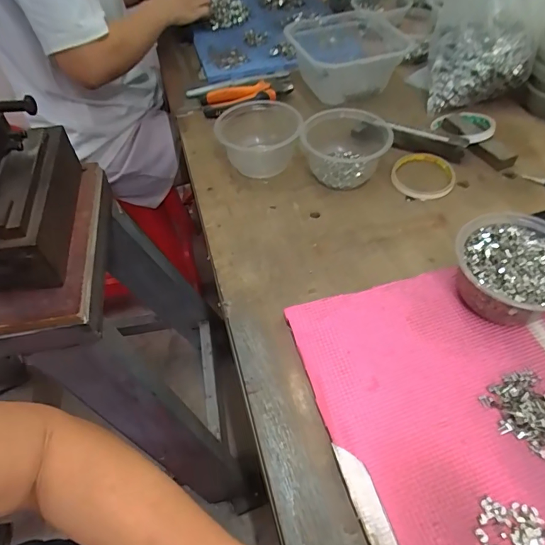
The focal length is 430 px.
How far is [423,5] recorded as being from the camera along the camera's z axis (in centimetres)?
84.9

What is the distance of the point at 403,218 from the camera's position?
20.82 inches

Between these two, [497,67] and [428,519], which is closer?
[428,519]

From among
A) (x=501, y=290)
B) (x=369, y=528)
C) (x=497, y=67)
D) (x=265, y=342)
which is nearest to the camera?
(x=369, y=528)

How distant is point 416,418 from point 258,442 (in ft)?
0.45

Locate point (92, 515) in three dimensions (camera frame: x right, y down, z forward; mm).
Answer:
(-123, 167, 293)

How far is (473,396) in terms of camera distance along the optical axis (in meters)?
0.38

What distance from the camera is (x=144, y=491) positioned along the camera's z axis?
29.9 centimetres

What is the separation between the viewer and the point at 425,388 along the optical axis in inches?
15.02

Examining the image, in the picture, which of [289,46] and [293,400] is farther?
[289,46]

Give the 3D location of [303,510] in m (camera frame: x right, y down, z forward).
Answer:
(0.024, 0.187, 0.335)

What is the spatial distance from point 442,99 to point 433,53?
0.09 m

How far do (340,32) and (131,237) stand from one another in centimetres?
54.0

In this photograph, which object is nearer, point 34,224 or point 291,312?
point 291,312

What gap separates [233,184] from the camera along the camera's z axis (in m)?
0.58

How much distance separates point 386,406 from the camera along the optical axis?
0.37m

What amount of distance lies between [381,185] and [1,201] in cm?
45.9

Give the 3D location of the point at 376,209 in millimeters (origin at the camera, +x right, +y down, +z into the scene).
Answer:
(130, -79, 538)

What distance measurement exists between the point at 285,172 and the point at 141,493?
0.42 metres

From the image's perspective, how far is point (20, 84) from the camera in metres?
0.80

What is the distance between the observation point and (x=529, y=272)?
1.272 feet

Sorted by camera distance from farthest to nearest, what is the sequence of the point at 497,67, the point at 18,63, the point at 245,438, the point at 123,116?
the point at 245,438 → the point at 123,116 → the point at 18,63 → the point at 497,67

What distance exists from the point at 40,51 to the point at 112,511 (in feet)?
2.39
